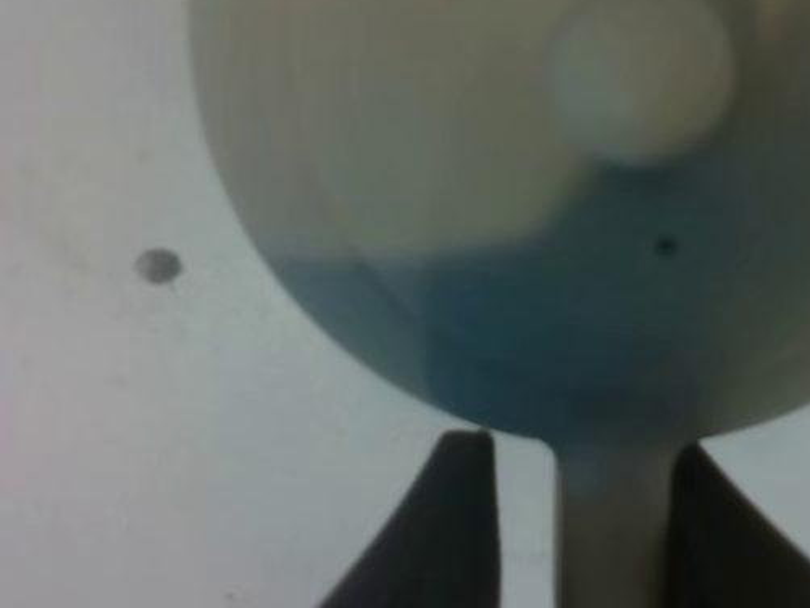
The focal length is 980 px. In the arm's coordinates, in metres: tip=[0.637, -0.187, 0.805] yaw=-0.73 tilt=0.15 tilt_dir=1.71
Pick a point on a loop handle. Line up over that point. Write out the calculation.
Loop handle: pixel (613, 544)
Spot straight below the gripper: (556, 333)
Error right in the image: about 0.009 m
Error up in the image: about 0.000 m
Image right, in the arm's axes = (cos(yaw), sin(yaw)) = (cos(-0.73), sin(-0.73)) = (0.745, -0.667)
Image up, in the arm's axes = (-sin(yaw), cos(yaw)) = (0.667, 0.745)
Move = error right * image right + error up * image up = 0.009 * (0.745, -0.667) + 0.000 * (0.667, 0.745) = (0.007, -0.006) m
Goal = tip + move = (0.637, -0.187) + (0.007, -0.006) = (0.644, -0.193) m
Distance to move = sqrt(0.007^2 + (-0.006)^2) = 0.009 m
Already lined up (within 0.02 m)? 0.009 < 0.02, so yes
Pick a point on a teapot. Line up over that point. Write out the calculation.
Teapot: pixel (484, 76)
Spot straight below the gripper: (556, 333)
Error right in the image: about -0.011 m
Error up in the image: about 0.041 m
Image right, in the arm's axes = (cos(yaw), sin(yaw)) = (cos(-0.73), sin(-0.73)) = (0.745, -0.667)
Image up, in the arm's axes = (-sin(yaw), cos(yaw)) = (0.667, 0.745)
Move = error right * image right + error up * image up = -0.011 * (0.745, -0.667) + 0.041 * (0.667, 0.745) = (0.019, 0.038) m
Goal = tip + move = (0.637, -0.187) + (0.019, 0.038) = (0.656, -0.149) m
Distance to move = sqrt(0.019^2 + 0.038^2) = 0.042 m
Already lined up (within 0.02 m)? 0.042 >= 0.02, so no
